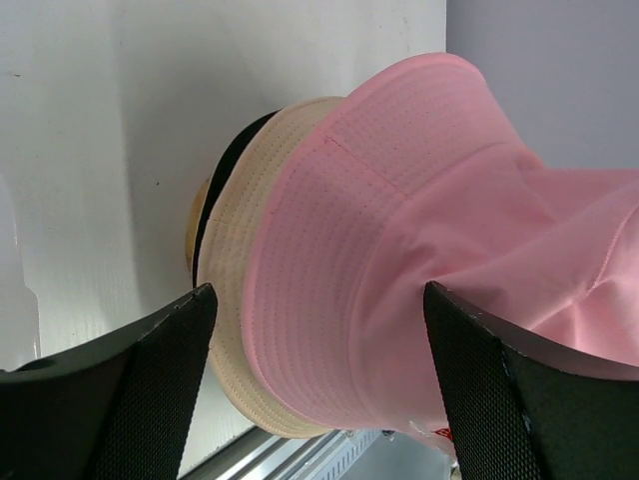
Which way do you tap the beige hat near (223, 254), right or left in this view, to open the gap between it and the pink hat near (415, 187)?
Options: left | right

left

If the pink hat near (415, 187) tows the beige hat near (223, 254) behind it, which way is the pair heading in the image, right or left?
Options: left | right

right

